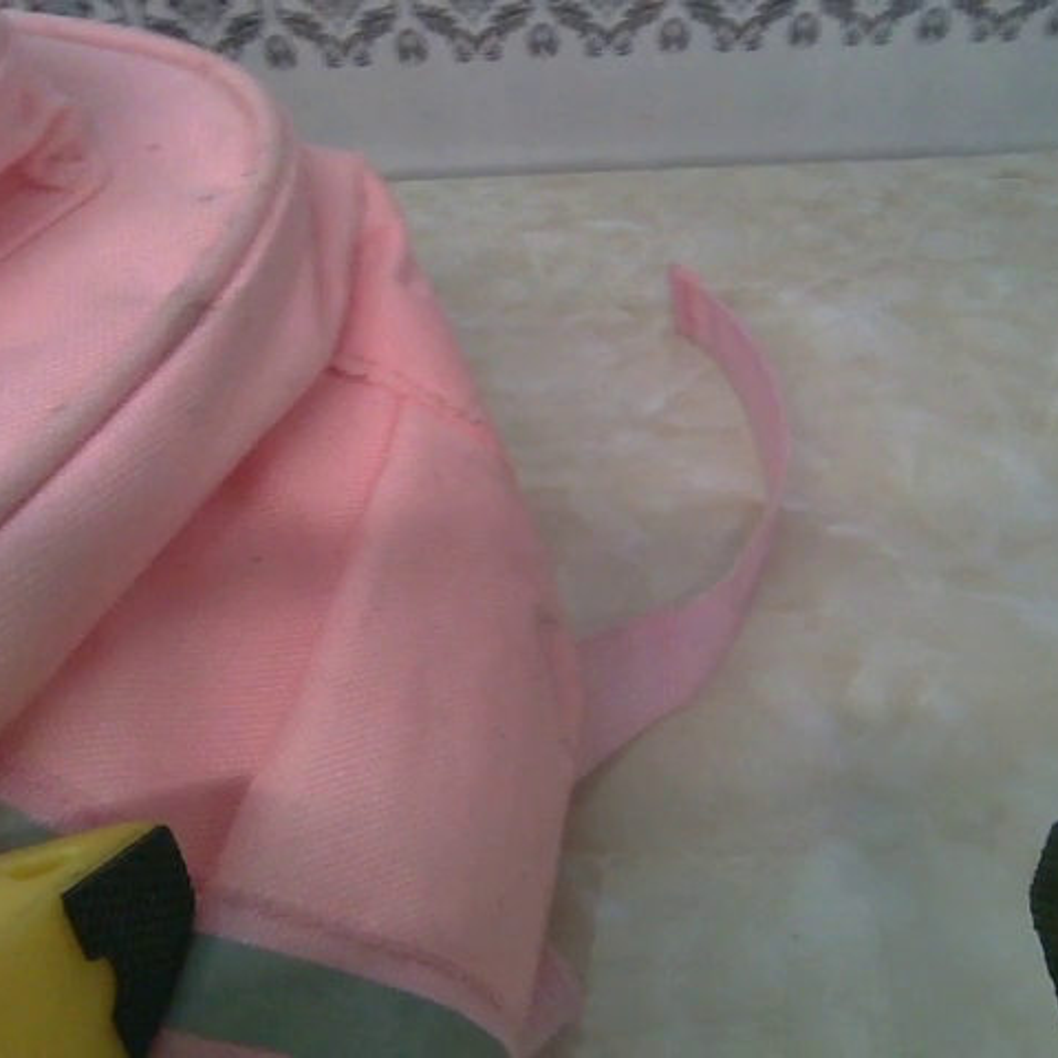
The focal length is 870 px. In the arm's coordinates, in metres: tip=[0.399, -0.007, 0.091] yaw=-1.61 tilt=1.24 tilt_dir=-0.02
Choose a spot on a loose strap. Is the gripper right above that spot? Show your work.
Loose strap: pixel (765, 417)
Where the gripper would land: below the picture
Offset right in the picture ≈ 0.045 m
Offset up in the picture ≈ 0.178 m
Picture right, in the arm's axes = (cos(yaw), sin(yaw)) = (cos(-1.61), sin(-1.61)) = (-0.039, -0.999)
Picture up, in the arm's axes = (-sin(yaw), cos(yaw)) = (0.999, -0.039)
Move = offset right · picture right + offset up · picture up = 0.045 · (-0.039, -0.999) + 0.178 · (0.999, -0.039) = (0.176, -0.052) m
Target = tip + move = (0.399, -0.007) + (0.176, -0.052) = (0.575, -0.059) m
Distance to move = √(0.176² + (-0.052)²) = 0.184 m
Lined up (within 0.02 m)? 0.184 ≥ 0.02, so no
